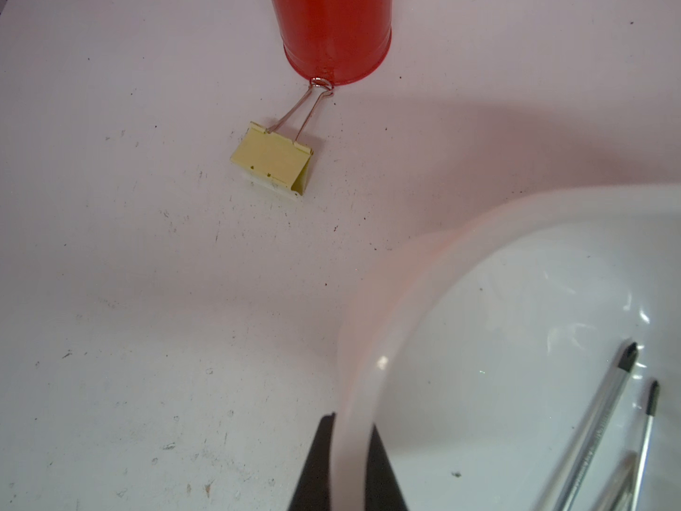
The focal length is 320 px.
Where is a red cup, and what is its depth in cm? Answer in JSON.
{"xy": [334, 16], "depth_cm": 21.0}
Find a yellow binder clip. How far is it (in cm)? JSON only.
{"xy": [274, 157], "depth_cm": 21.8}
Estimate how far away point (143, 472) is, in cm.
19.8
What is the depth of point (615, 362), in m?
0.143
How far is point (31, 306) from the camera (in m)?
0.231
